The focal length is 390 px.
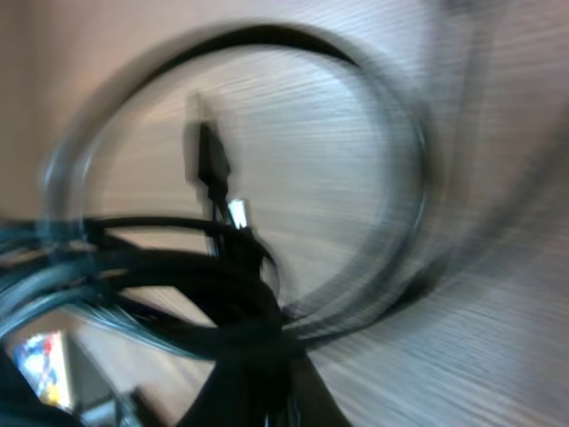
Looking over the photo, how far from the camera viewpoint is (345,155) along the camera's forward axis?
0.193 meters

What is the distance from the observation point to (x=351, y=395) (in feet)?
0.703

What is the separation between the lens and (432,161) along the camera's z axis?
0.160m

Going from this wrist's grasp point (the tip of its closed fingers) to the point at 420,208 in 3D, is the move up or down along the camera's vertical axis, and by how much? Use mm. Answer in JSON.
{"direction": "up", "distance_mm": 37}

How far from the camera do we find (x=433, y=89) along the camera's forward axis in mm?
155

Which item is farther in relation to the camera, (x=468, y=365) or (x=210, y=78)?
(x=210, y=78)

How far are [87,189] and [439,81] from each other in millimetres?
553

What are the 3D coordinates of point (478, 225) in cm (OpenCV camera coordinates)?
(7.4, 0.5, 15.0)

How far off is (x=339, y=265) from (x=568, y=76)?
0.409ft

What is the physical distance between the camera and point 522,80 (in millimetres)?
132

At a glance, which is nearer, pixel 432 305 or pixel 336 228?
pixel 432 305

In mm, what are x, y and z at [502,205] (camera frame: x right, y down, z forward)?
(79, -3, 142)

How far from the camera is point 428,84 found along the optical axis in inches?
6.15

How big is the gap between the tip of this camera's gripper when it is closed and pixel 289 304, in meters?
0.151

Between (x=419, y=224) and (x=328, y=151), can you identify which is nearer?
(x=419, y=224)

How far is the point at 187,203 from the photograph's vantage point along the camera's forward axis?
32.6cm

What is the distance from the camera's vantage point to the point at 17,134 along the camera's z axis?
2.365ft

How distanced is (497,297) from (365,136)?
0.285 feet

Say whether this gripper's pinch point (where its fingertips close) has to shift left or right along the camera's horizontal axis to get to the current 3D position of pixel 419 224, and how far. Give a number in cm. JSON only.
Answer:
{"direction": "right", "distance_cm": 6.2}

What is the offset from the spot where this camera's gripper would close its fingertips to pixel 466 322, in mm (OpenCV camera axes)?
(78, 10, 64)

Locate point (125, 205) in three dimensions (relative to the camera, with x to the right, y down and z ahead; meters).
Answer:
(-0.189, -0.009, 0.448)

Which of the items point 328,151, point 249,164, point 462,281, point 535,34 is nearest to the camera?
point 535,34

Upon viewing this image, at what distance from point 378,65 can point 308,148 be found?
2.25 inches

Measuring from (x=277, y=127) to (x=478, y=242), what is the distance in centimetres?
12.6

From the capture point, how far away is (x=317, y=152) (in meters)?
0.207

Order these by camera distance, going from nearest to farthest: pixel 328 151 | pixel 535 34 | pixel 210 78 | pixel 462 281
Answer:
pixel 535 34, pixel 462 281, pixel 328 151, pixel 210 78

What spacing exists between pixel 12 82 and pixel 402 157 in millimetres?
816
